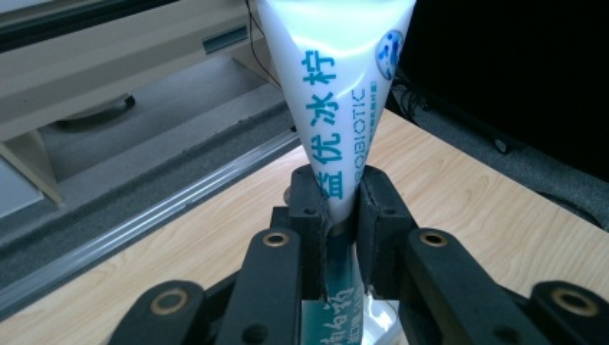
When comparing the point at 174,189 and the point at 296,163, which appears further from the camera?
the point at 174,189

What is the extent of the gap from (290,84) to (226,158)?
133.6 centimetres

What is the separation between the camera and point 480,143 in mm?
1420

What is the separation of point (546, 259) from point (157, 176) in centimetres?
131.9

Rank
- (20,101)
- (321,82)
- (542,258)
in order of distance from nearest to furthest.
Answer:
1. (321,82)
2. (542,258)
3. (20,101)

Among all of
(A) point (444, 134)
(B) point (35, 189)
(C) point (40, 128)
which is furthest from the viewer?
(C) point (40, 128)

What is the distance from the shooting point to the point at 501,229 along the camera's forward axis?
39.7cm

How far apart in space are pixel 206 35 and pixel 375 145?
3.477 feet

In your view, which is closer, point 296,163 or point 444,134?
point 296,163

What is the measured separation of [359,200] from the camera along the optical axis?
92mm

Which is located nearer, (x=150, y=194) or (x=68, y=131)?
(x=150, y=194)

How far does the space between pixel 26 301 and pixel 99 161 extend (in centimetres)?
62.1

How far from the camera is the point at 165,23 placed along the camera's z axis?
45.08 inches

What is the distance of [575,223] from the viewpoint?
39.6 cm

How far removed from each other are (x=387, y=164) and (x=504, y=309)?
1.464 feet

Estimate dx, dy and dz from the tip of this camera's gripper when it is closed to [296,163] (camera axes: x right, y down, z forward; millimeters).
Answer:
(-23, -23, 386)

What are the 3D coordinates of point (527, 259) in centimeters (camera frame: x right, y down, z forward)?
(26.6, 10.3, 36.9)

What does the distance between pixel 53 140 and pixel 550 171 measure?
2.257 meters

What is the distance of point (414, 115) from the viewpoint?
162.4 cm

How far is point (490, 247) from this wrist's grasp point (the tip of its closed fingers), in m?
0.356

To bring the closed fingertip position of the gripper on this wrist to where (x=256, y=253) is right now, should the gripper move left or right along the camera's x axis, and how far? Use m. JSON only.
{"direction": "left", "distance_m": 0.020}

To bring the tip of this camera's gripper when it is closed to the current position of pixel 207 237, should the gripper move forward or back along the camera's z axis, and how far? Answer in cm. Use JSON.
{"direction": "forward", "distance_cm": 30.3}

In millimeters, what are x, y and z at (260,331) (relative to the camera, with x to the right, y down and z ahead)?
(-7, 25, 49)

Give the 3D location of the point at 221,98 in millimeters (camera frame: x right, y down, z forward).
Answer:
(-446, -400, 1676)

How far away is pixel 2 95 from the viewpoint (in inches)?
38.21

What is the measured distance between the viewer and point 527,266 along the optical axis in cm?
36.3

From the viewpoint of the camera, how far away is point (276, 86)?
1.714 metres
